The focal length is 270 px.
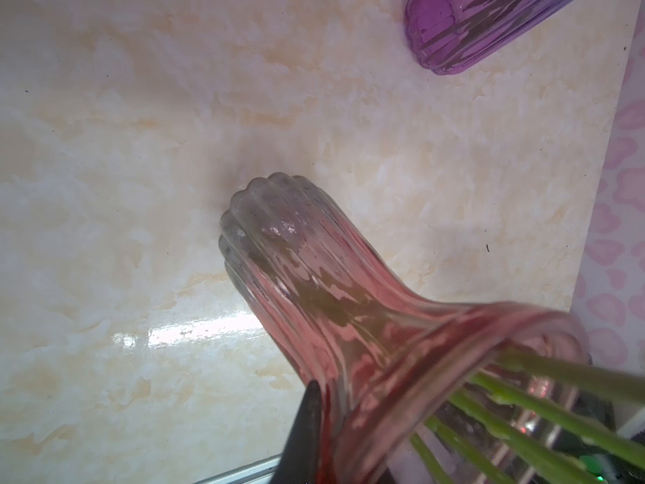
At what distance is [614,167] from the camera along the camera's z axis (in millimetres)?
539

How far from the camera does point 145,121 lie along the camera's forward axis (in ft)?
0.725

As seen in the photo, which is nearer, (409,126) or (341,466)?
(341,466)

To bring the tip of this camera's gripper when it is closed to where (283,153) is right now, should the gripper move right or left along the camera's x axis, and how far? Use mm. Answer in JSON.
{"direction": "left", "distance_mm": 40}

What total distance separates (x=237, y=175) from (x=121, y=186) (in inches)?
3.53

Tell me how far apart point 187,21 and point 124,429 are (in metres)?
0.338

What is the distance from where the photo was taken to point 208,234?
0.254m

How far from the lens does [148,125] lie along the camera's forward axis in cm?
22.2

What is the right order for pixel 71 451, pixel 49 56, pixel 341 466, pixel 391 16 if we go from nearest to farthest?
pixel 341 466
pixel 49 56
pixel 71 451
pixel 391 16

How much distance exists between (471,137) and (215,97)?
32.1cm

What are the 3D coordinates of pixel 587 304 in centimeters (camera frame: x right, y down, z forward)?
(59.0, 12.9, 58.4)

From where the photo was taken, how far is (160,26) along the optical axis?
0.214m

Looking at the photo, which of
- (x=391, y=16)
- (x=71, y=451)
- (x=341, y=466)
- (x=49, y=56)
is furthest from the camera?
(x=391, y=16)

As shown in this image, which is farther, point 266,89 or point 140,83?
point 266,89

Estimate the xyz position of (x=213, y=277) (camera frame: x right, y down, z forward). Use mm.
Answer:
(-104, 32, 263)

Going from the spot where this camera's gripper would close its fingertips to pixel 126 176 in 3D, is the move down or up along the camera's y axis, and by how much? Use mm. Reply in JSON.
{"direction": "up", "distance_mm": 100}

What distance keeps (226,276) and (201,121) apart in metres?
0.133

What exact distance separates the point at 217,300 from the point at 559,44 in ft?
1.913

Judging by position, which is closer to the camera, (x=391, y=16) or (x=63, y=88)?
(x=63, y=88)

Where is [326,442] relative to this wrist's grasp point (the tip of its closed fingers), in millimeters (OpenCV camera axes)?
(-1, -1, -23)

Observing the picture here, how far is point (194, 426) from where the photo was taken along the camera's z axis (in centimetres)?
28.2

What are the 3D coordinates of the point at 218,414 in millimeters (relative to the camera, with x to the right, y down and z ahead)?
(-109, 170, 290)

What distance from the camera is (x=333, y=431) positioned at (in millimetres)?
73

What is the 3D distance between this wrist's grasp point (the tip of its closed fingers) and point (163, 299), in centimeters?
21.3

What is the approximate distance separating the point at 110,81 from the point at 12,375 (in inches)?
8.88

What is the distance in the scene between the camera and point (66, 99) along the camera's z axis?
0.201 meters

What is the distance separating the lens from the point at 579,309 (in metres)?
0.597
